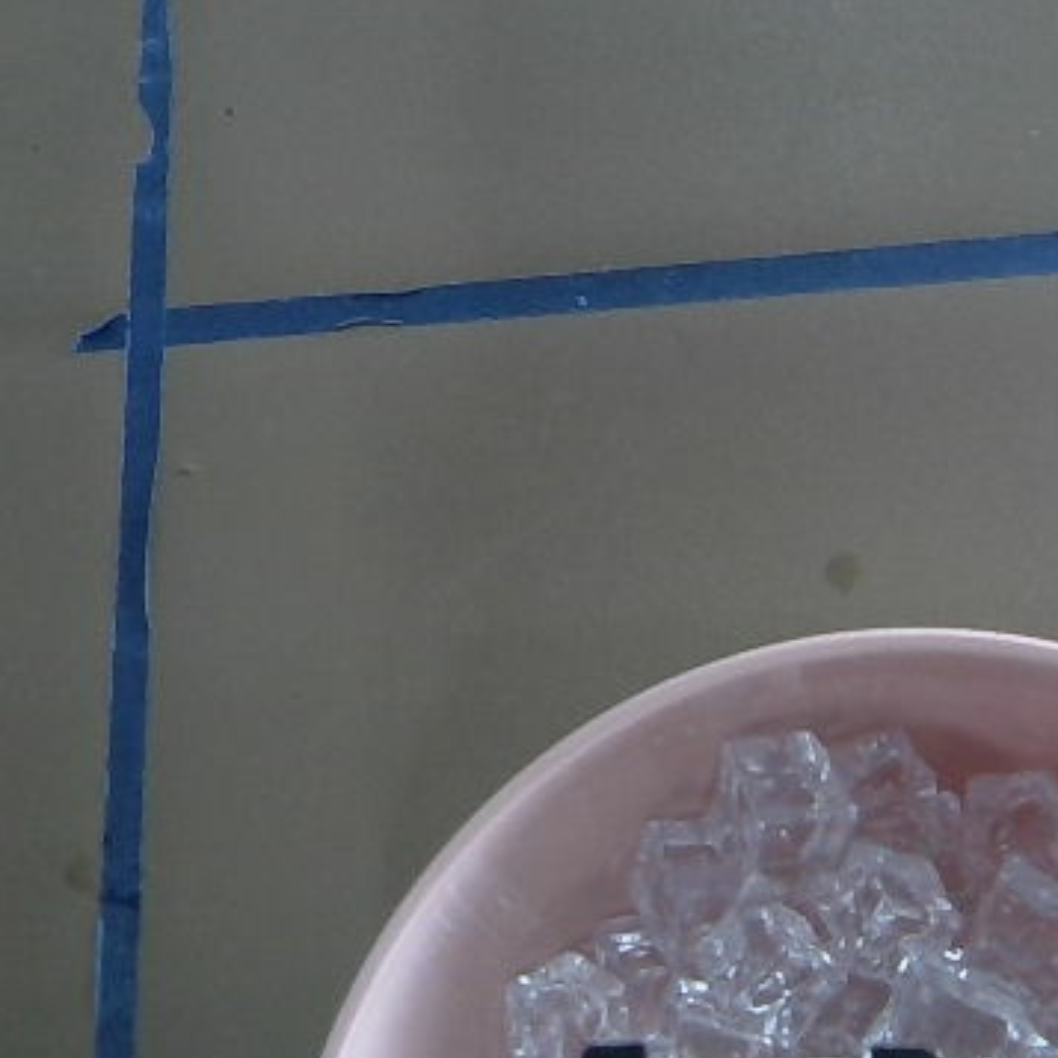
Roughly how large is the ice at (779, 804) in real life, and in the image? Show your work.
Real size: about 2.6 cm
Endpoints: (714, 812), (850, 797)
Apparent size = sqrt((850 - 714)^2 + (812 - 797)^2) = 137 px
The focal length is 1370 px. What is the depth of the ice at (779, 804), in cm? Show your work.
Depth = focal length * real size / apparent size = 1370 * 2.6 / 137 = 26.0 cm
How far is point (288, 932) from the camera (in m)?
0.318
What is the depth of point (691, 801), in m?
0.268
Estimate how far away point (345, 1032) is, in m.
0.215
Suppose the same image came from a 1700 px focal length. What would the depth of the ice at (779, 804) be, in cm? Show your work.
Depth = focal length * real size / apparent size = 1700 * 2.6 / 137 = 32.3 cm
